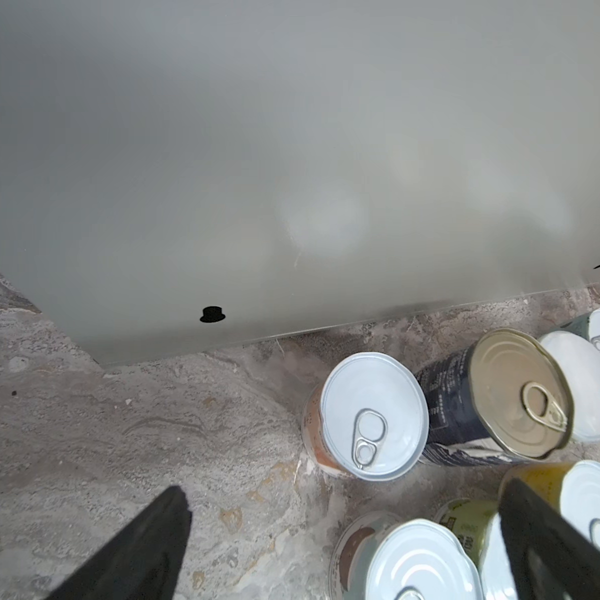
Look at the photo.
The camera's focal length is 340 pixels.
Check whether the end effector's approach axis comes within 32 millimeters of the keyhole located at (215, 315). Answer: No
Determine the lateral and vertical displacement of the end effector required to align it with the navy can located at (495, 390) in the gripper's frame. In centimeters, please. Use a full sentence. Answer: To center the navy can located at (495, 390) on the tool axis, the gripper moves 9.1 centimeters to the right and 4.1 centimeters down.
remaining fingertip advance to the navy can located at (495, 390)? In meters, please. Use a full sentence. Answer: The gripper's remaining advance to be level with the navy can located at (495, 390) is 0.094 meters.
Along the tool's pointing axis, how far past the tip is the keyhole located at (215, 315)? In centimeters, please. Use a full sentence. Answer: The approach depth from the fingertips to the keyhole located at (215, 315) is about 12.1 centimeters.
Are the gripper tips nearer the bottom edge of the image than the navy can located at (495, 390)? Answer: Yes.
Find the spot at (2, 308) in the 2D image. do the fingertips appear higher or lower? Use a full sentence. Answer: The fingertips are lower in the 2D image.
